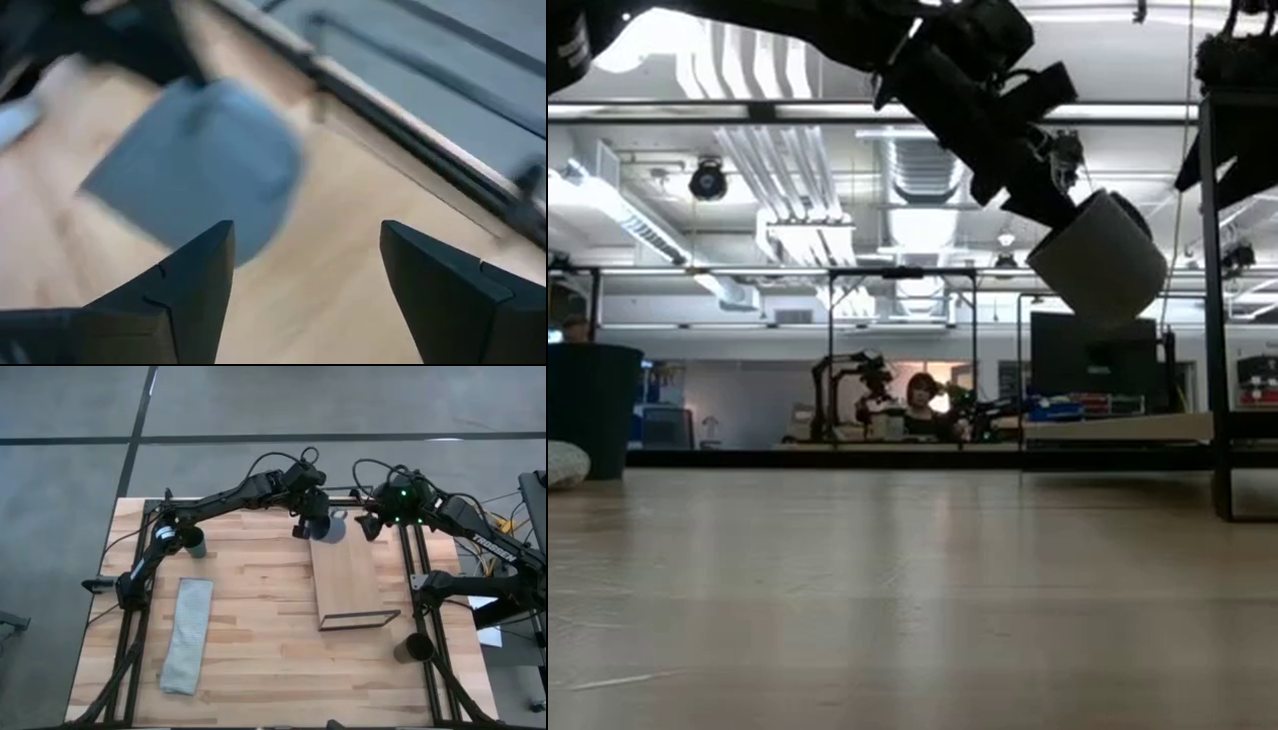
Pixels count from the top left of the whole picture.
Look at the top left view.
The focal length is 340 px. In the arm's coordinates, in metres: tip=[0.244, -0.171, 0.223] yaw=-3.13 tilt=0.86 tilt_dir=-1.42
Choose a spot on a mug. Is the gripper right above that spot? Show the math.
Mug: at (201, 170)
Where the gripper would land: (332, 306)
Gap right in the picture ~ -0.053 m
Gap up in the picture ~ 0.040 m
Picture right, in the arm's axes = (cos(yaw), sin(yaw)) = (cos(-3.13), sin(-3.13)) = (-1.000, -0.012)
Picture up, in the arm's axes = (-sin(yaw), cos(yaw)) = (0.012, -1.000)
Move = gap right * picture right + gap up * picture up = -0.053 * (-1.000, -0.012) + 0.040 * (0.012, -1.000) = (0.053, -0.039) m
Goal = tip + move = (0.244, -0.171) + (0.053, -0.039) = (0.297, -0.210) m
Length of the move = sqrt(0.053**2 + (-0.039)**2) = 0.066 m
Lined up (within 0.02 m)? 0.066 >= 0.02, so no
